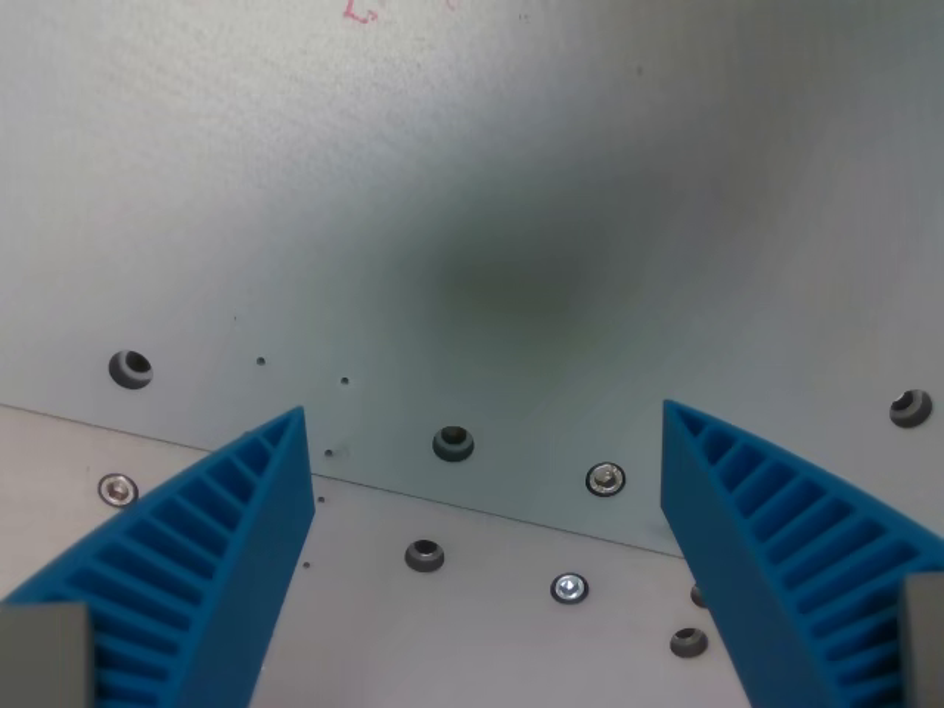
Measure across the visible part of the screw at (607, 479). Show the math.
Physical span ≈ 1.7 cm
Opposite edges: (586, 479), (624, 479)
Span in the image = 624 − 586 = 38 px
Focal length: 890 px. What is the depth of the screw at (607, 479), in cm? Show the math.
Distance from the camera = focal length × physical span / span in the image = 890 × 1.7 / 38 = 39.8 cm
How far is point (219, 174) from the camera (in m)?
0.346
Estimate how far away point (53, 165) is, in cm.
34.4
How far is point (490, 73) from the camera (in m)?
0.329
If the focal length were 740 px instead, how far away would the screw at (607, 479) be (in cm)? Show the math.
Distance from the camera = focal length × physical span / span in the image = 740 × 1.7 / 38 = 33.1 cm
